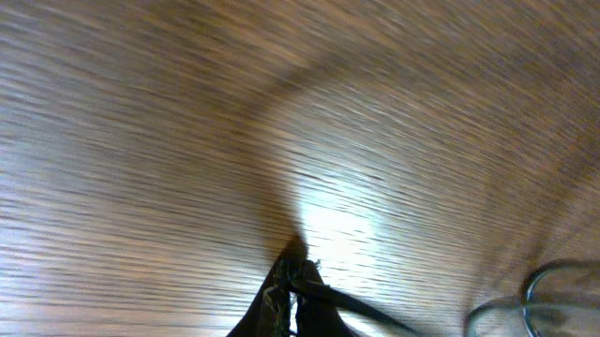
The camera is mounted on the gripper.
How far into the scene is the point at (473, 124), counting from the camera, in centimeters?
8.1 cm
What is the depth value of the point at (403, 189), in centimeters?
8.8 cm
Could you check which is nearer to the camera, the point at (493, 260) or the point at (543, 109)?
the point at (543, 109)
The point at (416, 188) — depth, in centimeters?
9.0 cm
